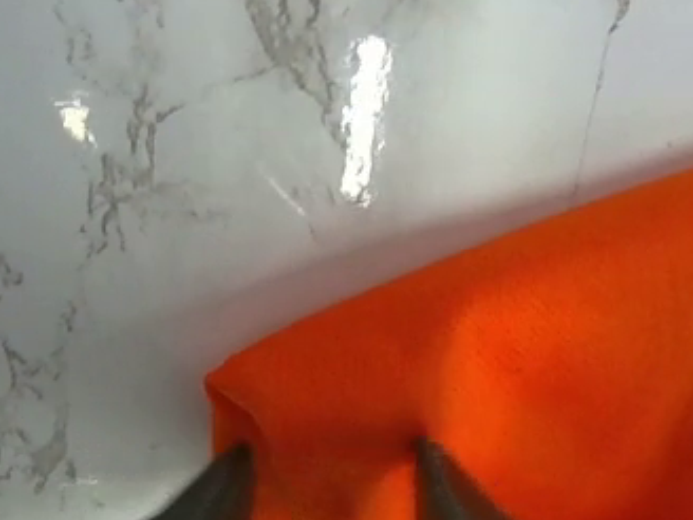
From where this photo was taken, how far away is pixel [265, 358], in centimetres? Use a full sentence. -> From where the picture was taken, pixel [265, 358] is about 14.2 centimetres away.
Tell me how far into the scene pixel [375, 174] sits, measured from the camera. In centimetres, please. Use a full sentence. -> Pixel [375, 174] has a depth from the camera of 14.8 centimetres.
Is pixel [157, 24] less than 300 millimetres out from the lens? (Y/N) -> Y
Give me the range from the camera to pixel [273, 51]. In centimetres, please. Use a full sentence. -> In this image, the depth of pixel [273, 51] is roughly 13.1 centimetres.
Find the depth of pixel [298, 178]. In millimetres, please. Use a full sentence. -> Pixel [298, 178] sits 141 millimetres from the camera.
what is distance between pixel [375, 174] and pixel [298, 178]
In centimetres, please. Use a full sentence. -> The distance separating pixel [375, 174] and pixel [298, 178] is roughly 1.5 centimetres.
